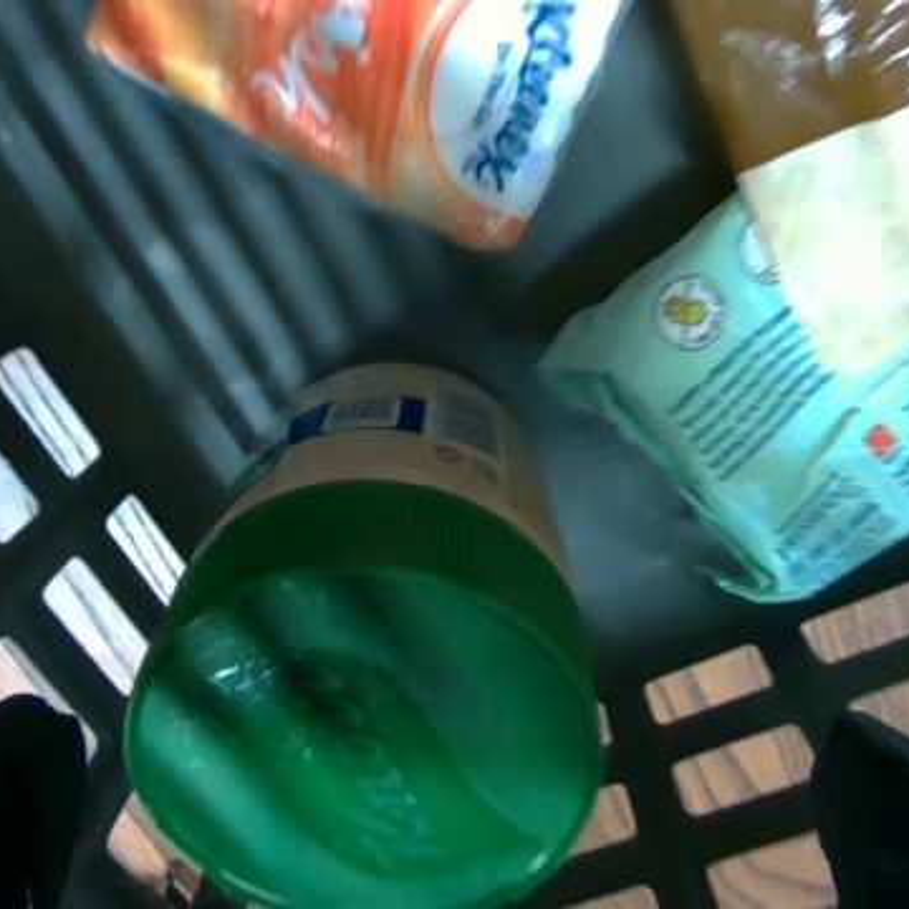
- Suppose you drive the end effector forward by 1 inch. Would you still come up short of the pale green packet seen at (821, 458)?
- yes
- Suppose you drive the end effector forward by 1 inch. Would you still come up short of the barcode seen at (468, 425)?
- yes
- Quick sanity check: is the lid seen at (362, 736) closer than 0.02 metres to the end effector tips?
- yes
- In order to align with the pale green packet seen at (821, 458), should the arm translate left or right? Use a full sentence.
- The side of the gripper that the pale green packet seen at (821, 458) is on is the right.
